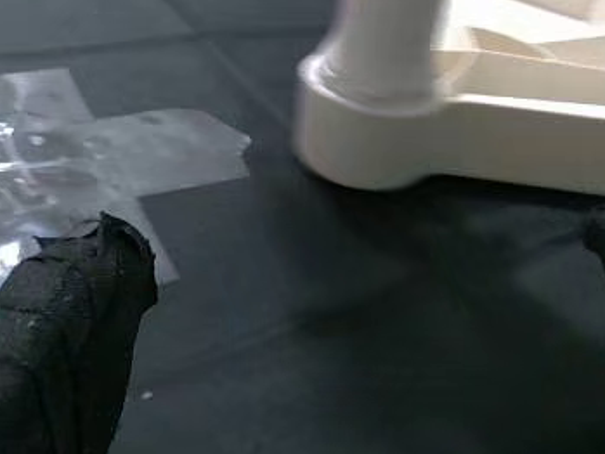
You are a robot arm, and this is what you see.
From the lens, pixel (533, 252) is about 25.5 cm away.
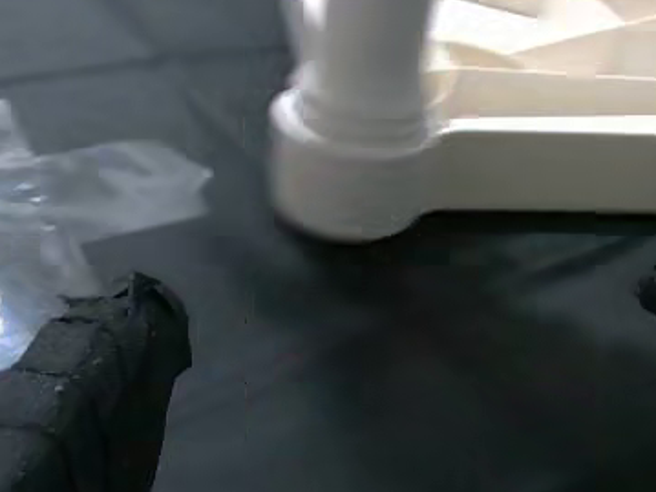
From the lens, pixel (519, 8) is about 39.1 cm away.
